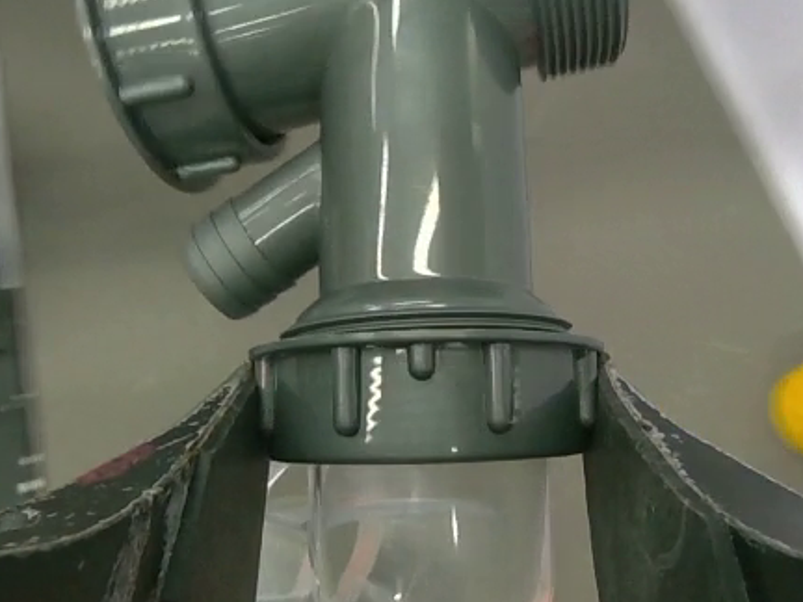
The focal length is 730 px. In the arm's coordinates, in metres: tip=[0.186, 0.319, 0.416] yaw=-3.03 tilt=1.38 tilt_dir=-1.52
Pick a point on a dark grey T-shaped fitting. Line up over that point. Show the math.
Dark grey T-shaped fitting: at (238, 34)
Going straight down, the gripper lands at: (437, 379)
Gap right in the picture ≈ -0.048 m
Gap up in the picture ≈ 0.055 m
Picture right, in the arm's axes = (cos(yaw), sin(yaw)) = (cos(-3.03), sin(-3.03)) = (-0.994, -0.111)
Picture up, in the arm's axes = (-sin(yaw), cos(yaw)) = (0.111, -0.994)
Move = gap right × picture right + gap up × picture up = -0.048 × (-0.994, -0.111) + 0.055 × (0.111, -0.994) = (0.054, -0.049) m
Target = tip + move = (0.186, 0.319) + (0.054, -0.049) = (0.240, 0.270) m
Distance to move = √(0.054² + (-0.049)²) = 0.073 m
Lined up before moving (within 0.02 m)? 0.073 ≥ 0.02, so no
